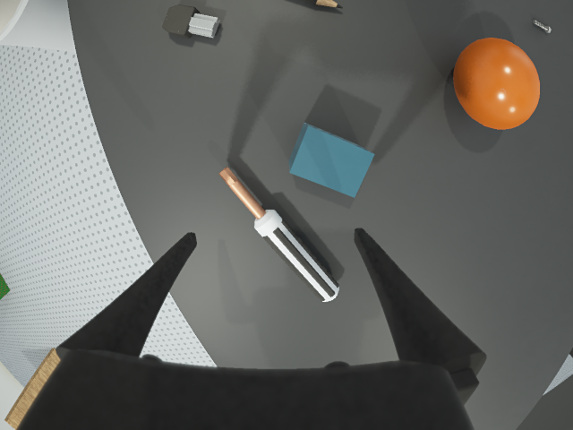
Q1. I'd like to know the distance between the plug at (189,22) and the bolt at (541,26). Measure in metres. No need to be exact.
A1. ~0.26m

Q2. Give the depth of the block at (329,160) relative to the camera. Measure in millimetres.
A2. ~140mm

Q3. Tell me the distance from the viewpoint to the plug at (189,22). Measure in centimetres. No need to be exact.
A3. ~13cm

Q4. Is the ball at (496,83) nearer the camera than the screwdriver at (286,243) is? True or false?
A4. True

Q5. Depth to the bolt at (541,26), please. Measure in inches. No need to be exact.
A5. ~5in

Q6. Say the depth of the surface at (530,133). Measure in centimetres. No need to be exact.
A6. ~16cm

